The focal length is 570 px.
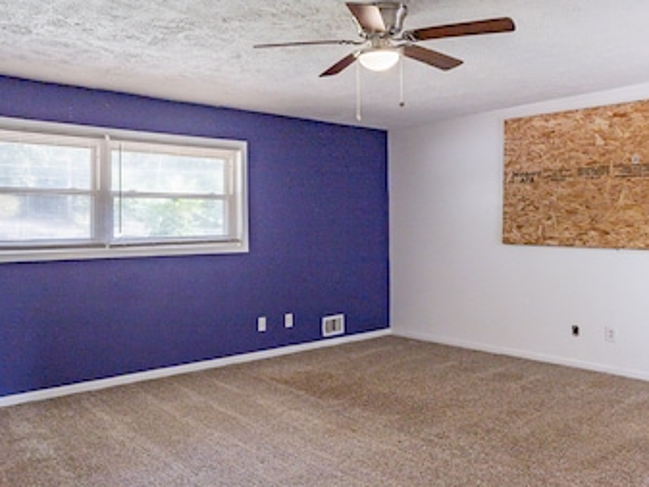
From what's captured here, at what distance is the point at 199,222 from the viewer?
5.32 metres

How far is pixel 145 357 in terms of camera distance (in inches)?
191

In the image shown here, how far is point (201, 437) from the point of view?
3.54 m

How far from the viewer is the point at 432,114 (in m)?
6.13

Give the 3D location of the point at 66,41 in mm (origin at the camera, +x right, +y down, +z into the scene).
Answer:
(-1612, -1259, 3368)

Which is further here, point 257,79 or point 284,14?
point 257,79

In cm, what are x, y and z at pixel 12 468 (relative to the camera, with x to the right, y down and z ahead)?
(-173, 125, 296)

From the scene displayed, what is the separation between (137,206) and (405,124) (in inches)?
129

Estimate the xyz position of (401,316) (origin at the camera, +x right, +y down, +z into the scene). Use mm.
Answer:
(886, 881, 7015)

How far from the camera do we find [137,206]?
4846mm

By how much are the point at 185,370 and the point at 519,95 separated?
12.8 ft

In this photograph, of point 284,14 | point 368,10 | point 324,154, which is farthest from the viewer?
point 324,154

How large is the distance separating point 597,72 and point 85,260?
430 centimetres

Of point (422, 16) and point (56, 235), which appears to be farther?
point (56, 235)

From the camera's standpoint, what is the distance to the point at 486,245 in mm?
6207

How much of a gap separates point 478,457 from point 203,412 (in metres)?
1.86

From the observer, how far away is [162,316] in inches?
196

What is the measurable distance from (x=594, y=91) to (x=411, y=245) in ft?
8.06

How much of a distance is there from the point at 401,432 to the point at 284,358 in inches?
84.1

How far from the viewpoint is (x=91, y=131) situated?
176 inches

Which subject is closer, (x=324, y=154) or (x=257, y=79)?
(x=257, y=79)

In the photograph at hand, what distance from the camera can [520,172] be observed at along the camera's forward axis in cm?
587

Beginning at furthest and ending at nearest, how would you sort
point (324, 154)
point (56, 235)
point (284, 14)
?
point (324, 154)
point (56, 235)
point (284, 14)
